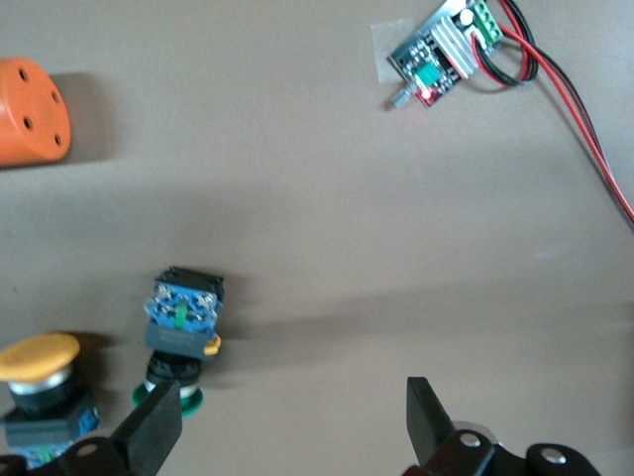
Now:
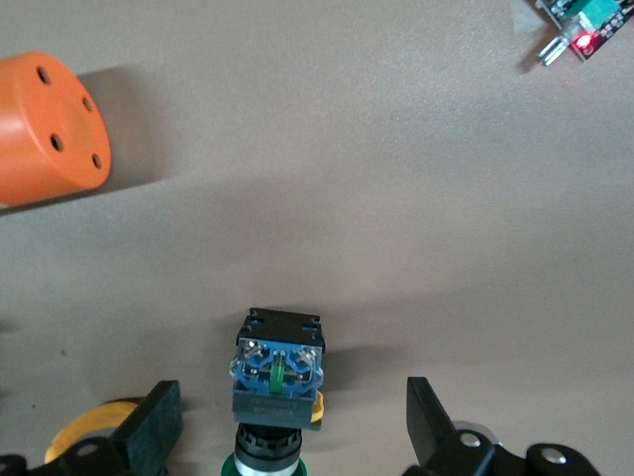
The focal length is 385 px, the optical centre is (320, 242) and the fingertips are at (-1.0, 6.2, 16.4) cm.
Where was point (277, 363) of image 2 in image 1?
[182, 304]
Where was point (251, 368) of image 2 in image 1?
[161, 306]
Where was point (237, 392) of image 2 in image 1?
[149, 324]
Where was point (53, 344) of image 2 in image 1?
[7, 281]
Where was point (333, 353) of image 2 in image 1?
[233, 309]
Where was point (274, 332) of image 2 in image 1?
[182, 281]
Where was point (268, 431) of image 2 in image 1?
[172, 358]
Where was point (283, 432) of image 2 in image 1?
[184, 360]
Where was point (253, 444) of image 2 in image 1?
[158, 367]
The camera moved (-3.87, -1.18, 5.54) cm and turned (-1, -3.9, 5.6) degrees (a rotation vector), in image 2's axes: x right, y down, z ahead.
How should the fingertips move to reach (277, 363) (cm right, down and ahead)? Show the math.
Same point in image 1: (182, 304)
Lens distortion: small
Corrected for the turn = (182, 304) rotated by (1, 3.9, -5.6) degrees = (217, 307)
Disparity in x = 217 - 277 = -60 px
Pixels from centre = 217 - 320 = -103 px
Depth = (focal length · move right - pixels from centre · move ahead) / disparity = (385 · (-3.87) - (-103) · 5.54) / (-60) = (-1489.95 - (-570.62)) / (-60) = -919.33 / (-60) = 15.3 cm
Right of the camera = (x - centre x) · depth / focal length = (277 - 320) · 15.3 / 385 = -1.7 cm
Down from the camera = (y - centre y) · depth / focal length = (363 - 242) · 15.3 / 385 = 4.8 cm
Offset = (right, down, depth) - fingertips = (-1.7, 4.8, 15.3) - (-1.0, 6.2, 16.4) = (-0.7, -1.4, -1.1) cm
Is that point where the fingertips would close? maybe
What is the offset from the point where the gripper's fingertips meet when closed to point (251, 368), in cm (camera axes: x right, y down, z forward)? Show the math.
Same point in image 1: (161, 306)
Lens distortion: small
Corrected for the turn = (161, 306) rotated by (1, 3.9, -5.6) degrees = (198, 311)
Disparity in y = 311 - 368 = -57 px
Pixels from centre = 311 - 242 = 69 px
Depth = (focal length · move down - pixels from centre · move ahead) / disparity = (385 · (-1.18) - 69 · 5.54) / (-57) = (-454.3 - 382.26) / (-57) = -836.56 / (-57) = 14.7 cm
Right of the camera = (x - centre x) · depth / focal length = (251 - 320) · 14.7 / 385 = -2.6 cm
Down from the camera = (y - centre y) · depth / focal length = (368 - 242) · 14.7 / 385 = 4.8 cm
Offset = (right, down, depth) - fingertips = (-2.6, 4.8, 14.7) - (-1.0, 6.2, 16.4) = (-1.6, -1.4, -1.7) cm
Is that point where the fingertips would close? maybe
